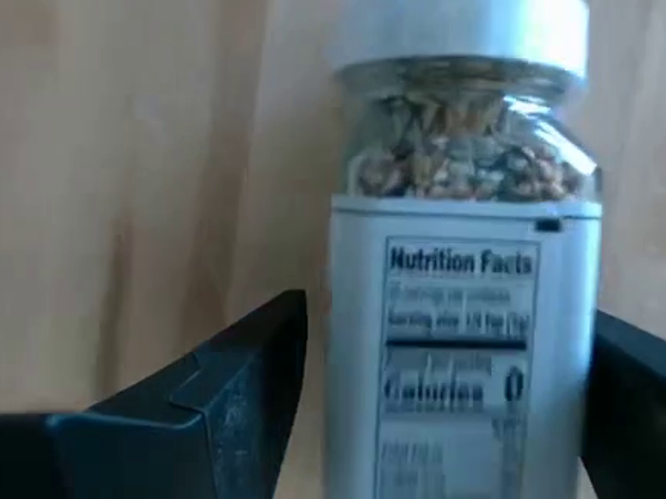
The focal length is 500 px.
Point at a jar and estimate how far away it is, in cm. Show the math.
Location: (466, 245)
Opposite edges: (330, 232), (598, 237)
Span in the image = sqrt((598 - 330)**2 + (237 - 232)**2) = 268 px
True span ~ 4.1 cm
Distance from the camera = focal length * true span / span in the image = 500 * 4.1 / 268 = 7.6 cm
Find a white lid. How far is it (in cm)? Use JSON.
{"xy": [441, 11], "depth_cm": 7.2}
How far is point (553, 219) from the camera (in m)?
0.07
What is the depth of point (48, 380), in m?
0.11
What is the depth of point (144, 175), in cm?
11.0
